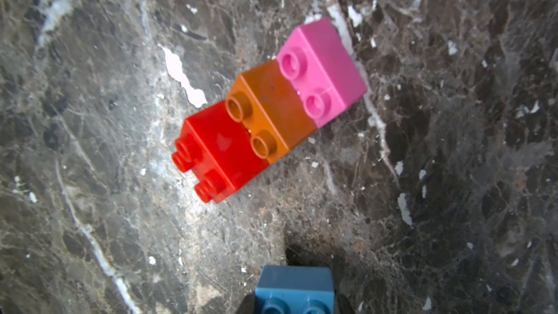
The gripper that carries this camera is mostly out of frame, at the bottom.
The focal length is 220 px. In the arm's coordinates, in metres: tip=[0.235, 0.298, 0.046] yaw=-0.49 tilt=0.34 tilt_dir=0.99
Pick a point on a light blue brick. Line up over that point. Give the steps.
Light blue brick: pixel (294, 291)
Going straight down, the gripper lands at: (291, 305)
Gap right in the picture: about 0.000 m
Gap up in the picture: about 0.010 m
Picture right, in the arm's axes = (cos(yaw), sin(yaw)) = (cos(-0.49), sin(-0.49)) = (0.882, -0.471)
Picture up, in the arm's axes = (-sin(yaw), cos(yaw)) = (0.471, 0.882)
Move = gap right * picture right + gap up * picture up = 0.000 * (0.882, -0.471) + 0.010 * (0.471, 0.882) = (0.005, 0.009) m
Goal = tip + move = (0.235, 0.298) + (0.005, 0.009) = (0.240, 0.307) m
Length of the move = sqrt(0.005^2 + 0.009^2) = 0.010 m
Lined up already (within 0.02 m)? 0.010 < 0.02, so yes
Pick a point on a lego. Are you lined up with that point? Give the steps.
Lego: pixel (316, 64)
Going straight down, the gripper lands at: (291, 305)
Gap right in the picture: about 0.007 m
Gap up in the picture: about 0.090 m
Picture right, in the arm's axes = (cos(yaw), sin(yaw)) = (cos(-0.49), sin(-0.49)) = (0.882, -0.471)
Picture up, in the arm's axes = (-sin(yaw), cos(yaw)) = (0.471, 0.882)
Move = gap right * picture right + gap up * picture up = 0.007 * (0.882, -0.471) + 0.090 * (0.471, 0.882) = (0.049, 0.076) m
Goal = tip + move = (0.235, 0.298) + (0.049, 0.076) = (0.284, 0.374) m
Length of the move = sqrt(0.049^2 + 0.076^2) = 0.090 m
Lined up (within 0.02 m)? 0.090 >= 0.02, so no
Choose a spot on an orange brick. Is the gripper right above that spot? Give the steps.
Orange brick: pixel (264, 104)
Going straight down, the gripper lands at: (291, 305)
Gap right in the picture: about -0.012 m
Gap up in the picture: about 0.078 m
Picture right, in the arm's axes = (cos(yaw), sin(yaw)) = (cos(-0.49), sin(-0.49)) = (0.882, -0.471)
Picture up, in the arm's axes = (-sin(yaw), cos(yaw)) = (0.471, 0.882)
Move = gap right * picture right + gap up * picture up = -0.012 * (0.882, -0.471) + 0.078 * (0.471, 0.882) = (0.026, 0.074) m
Goal = tip + move = (0.235, 0.298) + (0.026, 0.074) = (0.261, 0.372) m
Length of the move = sqrt(0.026^2 + 0.074^2) = 0.078 m
Lined up (within 0.02 m)? 0.078 >= 0.02, so no
